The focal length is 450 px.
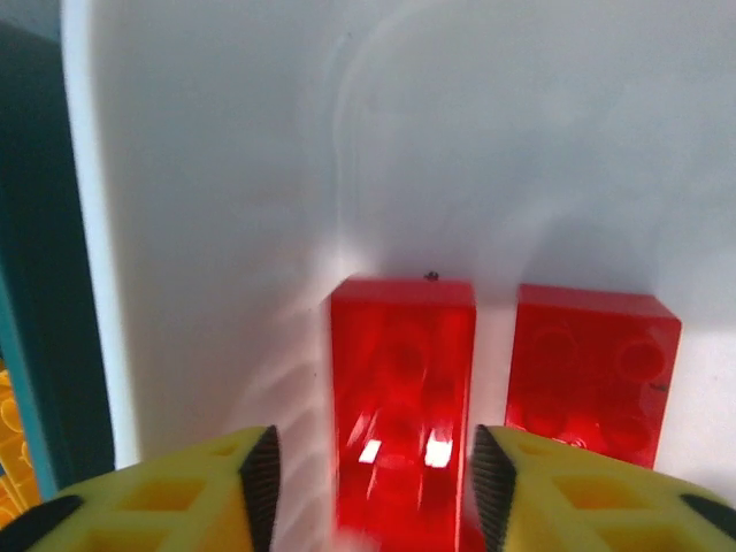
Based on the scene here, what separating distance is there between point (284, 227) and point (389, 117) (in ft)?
0.12

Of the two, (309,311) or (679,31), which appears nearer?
(679,31)

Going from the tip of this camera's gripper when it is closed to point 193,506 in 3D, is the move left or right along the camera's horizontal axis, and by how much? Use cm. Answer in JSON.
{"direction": "left", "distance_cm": 2.5}

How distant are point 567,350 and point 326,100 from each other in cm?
8.1

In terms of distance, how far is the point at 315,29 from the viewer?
0.10 meters

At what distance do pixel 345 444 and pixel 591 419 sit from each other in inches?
2.24

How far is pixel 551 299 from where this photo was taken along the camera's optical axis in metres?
0.10

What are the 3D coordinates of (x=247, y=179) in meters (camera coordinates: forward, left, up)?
(0.098, 0.027, 0.022)

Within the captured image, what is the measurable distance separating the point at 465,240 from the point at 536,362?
36mm

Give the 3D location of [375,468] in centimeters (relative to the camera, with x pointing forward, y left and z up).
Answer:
(11.1, -0.1, -4.7)

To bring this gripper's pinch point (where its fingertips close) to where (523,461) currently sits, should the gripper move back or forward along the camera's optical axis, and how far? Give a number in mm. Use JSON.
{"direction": "back", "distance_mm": 21}

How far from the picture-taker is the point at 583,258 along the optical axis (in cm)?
10.9

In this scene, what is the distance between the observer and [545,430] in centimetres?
10.0

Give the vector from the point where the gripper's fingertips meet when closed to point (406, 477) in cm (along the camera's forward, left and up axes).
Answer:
(1.7, -0.8, -1.4)

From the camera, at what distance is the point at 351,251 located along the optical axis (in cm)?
12.5

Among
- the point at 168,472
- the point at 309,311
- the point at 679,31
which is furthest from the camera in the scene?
the point at 309,311

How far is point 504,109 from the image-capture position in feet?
0.35

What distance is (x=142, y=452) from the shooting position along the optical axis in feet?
0.27

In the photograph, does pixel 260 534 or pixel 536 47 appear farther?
pixel 536 47

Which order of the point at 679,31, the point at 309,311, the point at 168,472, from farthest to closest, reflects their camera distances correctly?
1. the point at 309,311
2. the point at 679,31
3. the point at 168,472

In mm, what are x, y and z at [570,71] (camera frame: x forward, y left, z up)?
(101, -45, 47)

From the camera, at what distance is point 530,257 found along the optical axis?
113 mm

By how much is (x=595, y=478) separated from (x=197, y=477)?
0.202 feet

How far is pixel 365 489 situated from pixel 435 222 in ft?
0.23

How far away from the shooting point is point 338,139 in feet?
0.38

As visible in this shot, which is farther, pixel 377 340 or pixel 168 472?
pixel 377 340

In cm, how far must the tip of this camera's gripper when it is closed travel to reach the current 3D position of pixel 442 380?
2.1
